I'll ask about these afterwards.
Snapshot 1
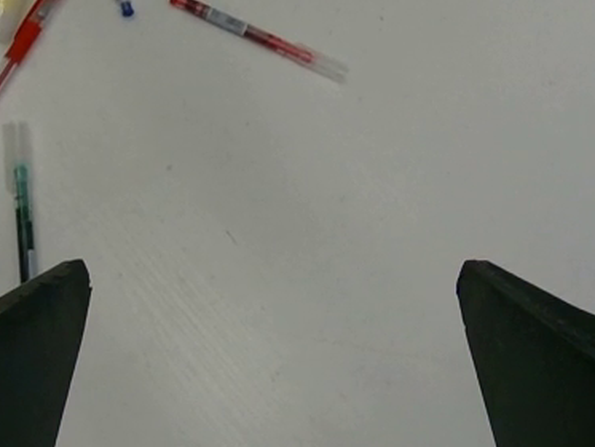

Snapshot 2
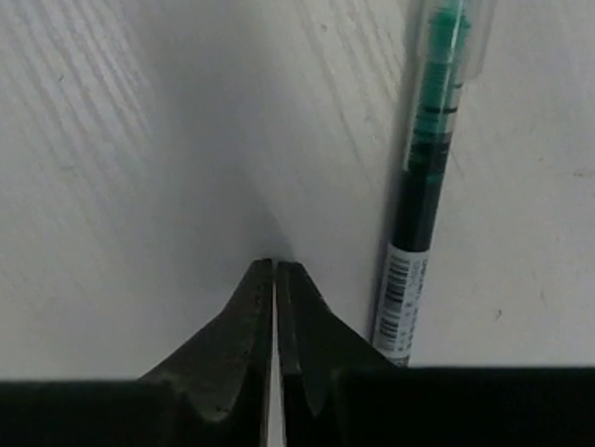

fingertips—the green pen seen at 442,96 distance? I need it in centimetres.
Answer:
5.7 centimeters
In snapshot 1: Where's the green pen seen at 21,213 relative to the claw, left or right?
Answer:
Left
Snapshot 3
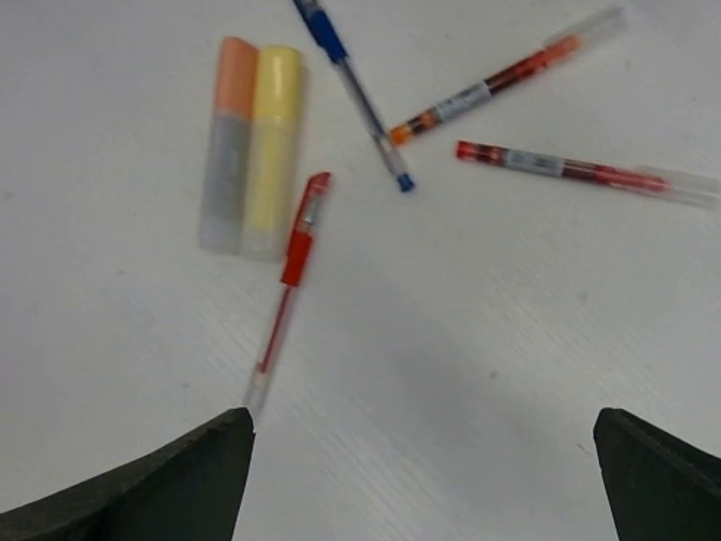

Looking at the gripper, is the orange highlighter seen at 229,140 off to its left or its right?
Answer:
Left
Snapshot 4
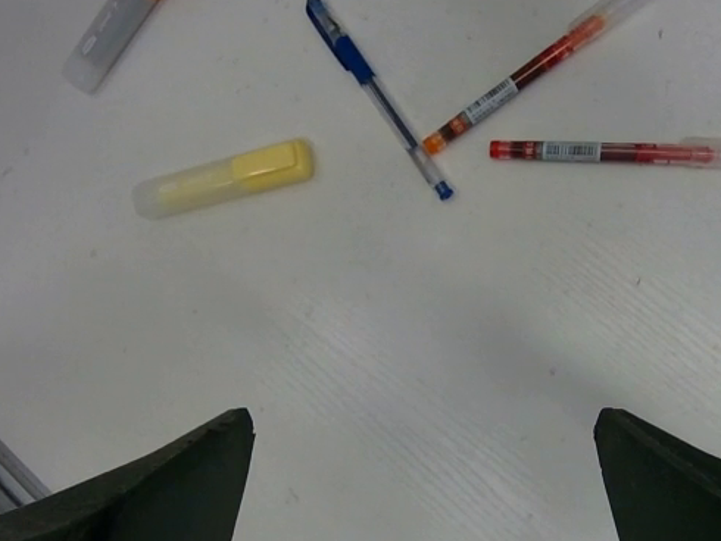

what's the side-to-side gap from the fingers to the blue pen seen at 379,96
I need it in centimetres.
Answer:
Left by 2.5 centimeters
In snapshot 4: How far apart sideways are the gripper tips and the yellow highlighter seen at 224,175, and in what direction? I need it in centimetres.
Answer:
Left by 11.9 centimeters
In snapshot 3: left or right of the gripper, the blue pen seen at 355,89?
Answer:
Left
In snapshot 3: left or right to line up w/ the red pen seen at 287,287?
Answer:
Left
